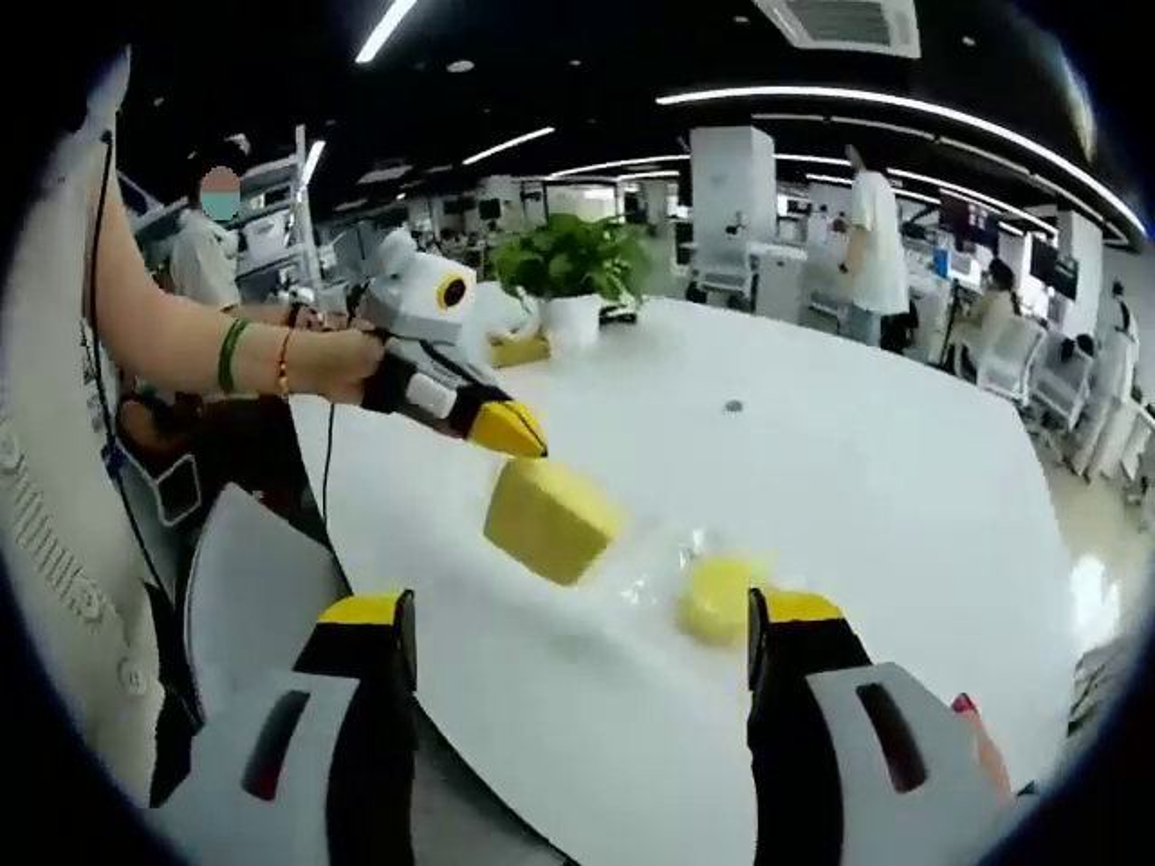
[request] Set the gripper width for the yellow silicone block located at (551, 518): how wide is it (inches)? Use a full sentence.
[reply] The yellow silicone block located at (551, 518) has a width of 3.2in.
[request] Give me the direct distance from the yellow silicone block located at (551, 518) to the potted plant located at (571, 262). Use inches. Use a full sentence.
[reply] The direct distance between the yellow silicone block located at (551, 518) and the potted plant located at (571, 262) works out to 26.7in.
[request] I'm trying to figure out if the potted plant or the yellow silicone block located at (551, 518) is closer to the camera. Which? Use a full sentence.
[reply] The potted plant and the yellow silicone block located at (551, 518) differ in depth, and the closer of them is the yellow silicone block.
